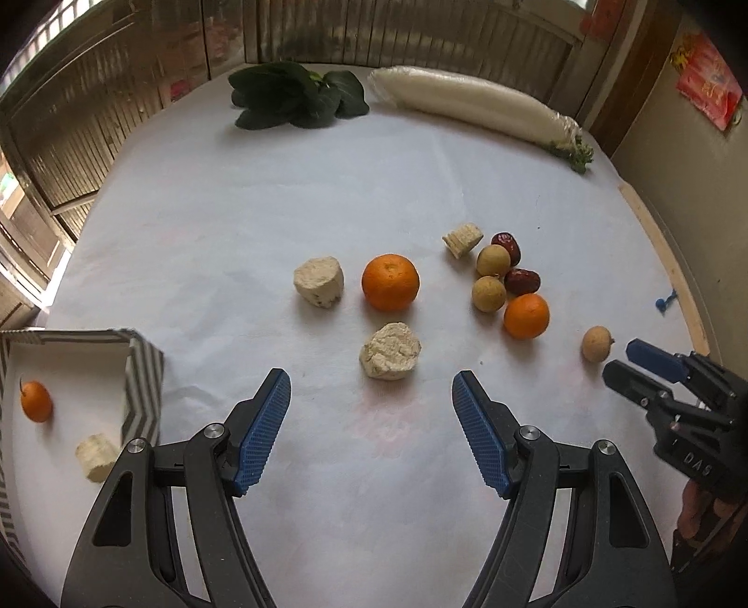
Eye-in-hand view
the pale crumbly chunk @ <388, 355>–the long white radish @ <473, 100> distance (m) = 0.332
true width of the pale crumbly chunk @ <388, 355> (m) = 0.033
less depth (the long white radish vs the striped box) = striped box
